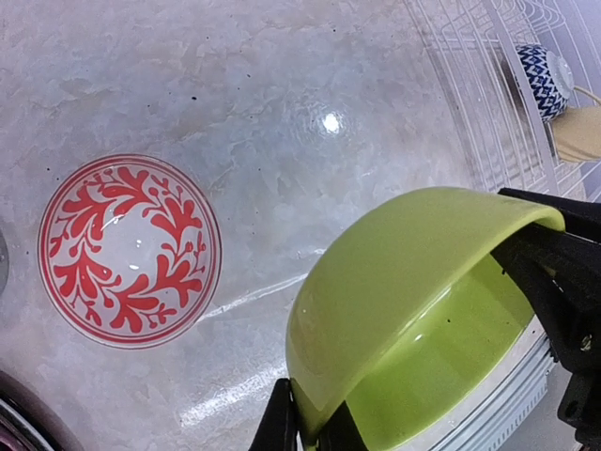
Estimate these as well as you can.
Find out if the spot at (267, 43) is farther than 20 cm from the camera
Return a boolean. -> True
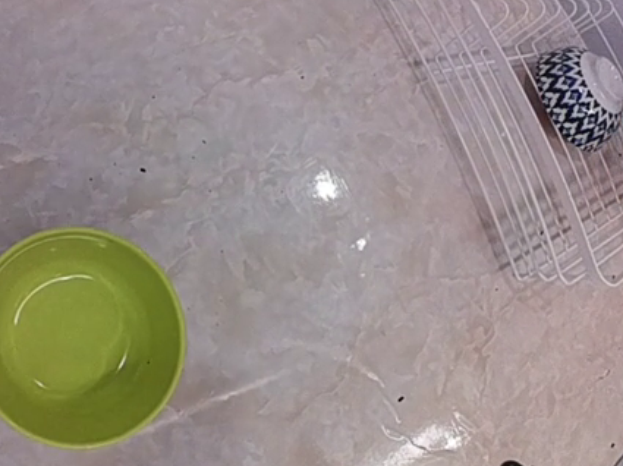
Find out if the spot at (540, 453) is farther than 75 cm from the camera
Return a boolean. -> False
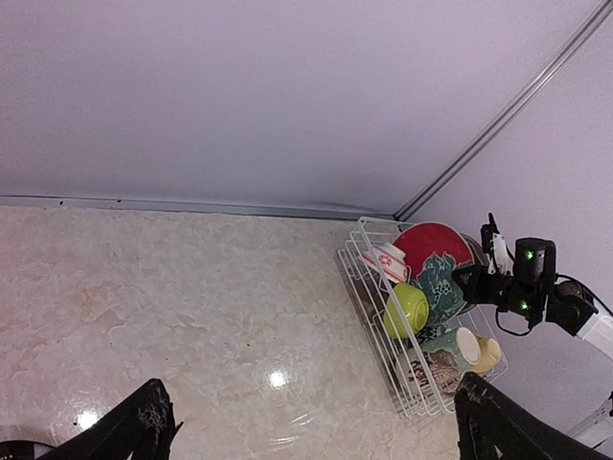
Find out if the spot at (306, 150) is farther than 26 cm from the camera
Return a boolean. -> True
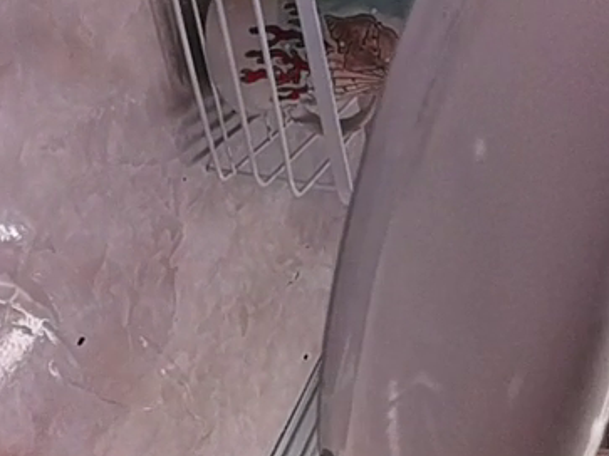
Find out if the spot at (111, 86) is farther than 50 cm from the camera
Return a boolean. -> False
